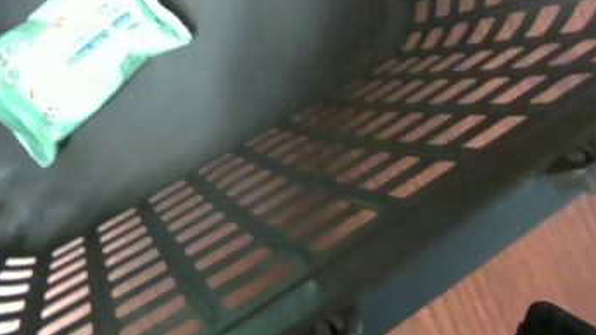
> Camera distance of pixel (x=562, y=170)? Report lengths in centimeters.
Approximately 18.2 cm.
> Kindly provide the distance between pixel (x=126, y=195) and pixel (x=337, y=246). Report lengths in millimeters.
roughly 215 mm
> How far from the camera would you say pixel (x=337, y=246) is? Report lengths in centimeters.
It's about 19.5 cm away.
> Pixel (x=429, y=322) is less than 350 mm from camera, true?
nope
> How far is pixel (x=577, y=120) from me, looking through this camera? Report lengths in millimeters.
It's roughly 200 mm from the lens.
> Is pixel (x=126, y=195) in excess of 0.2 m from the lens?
yep
